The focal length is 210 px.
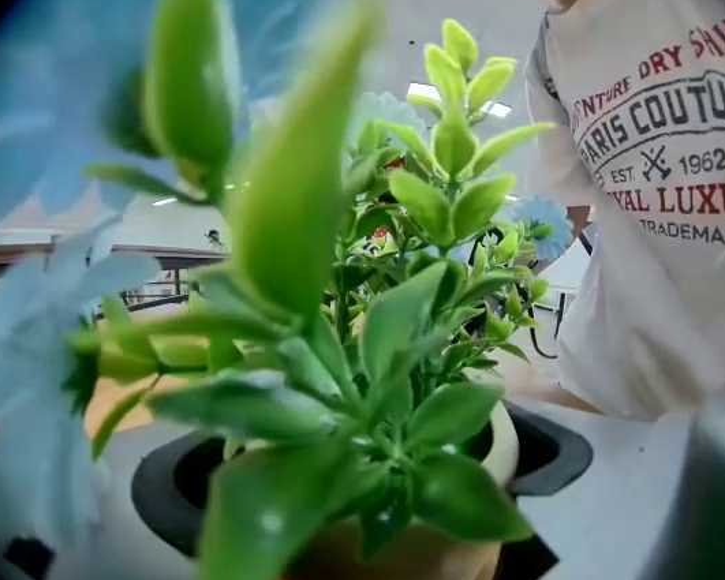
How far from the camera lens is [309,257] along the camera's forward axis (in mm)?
53

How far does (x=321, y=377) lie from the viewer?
0.06 meters

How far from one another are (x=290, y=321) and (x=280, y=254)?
0.02 meters

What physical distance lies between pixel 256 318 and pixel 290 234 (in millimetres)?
25

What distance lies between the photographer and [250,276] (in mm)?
53

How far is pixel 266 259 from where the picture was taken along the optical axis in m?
0.05

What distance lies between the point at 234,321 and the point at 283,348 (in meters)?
0.02

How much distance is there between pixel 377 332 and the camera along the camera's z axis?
2.68 inches

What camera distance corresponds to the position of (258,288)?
0.05 metres

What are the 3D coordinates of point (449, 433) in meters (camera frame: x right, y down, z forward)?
(0.029, 0.049, 0.057)

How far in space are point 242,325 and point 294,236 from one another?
0.03m

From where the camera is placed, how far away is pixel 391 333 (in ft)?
0.22

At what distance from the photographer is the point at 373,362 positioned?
2.63 inches

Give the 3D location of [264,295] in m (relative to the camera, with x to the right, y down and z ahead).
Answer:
(-0.027, 0.001, 0.054)

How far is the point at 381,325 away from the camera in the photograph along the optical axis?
2.69 inches

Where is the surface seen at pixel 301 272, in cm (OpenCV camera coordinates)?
(-1.6, -0.5, 5.4)
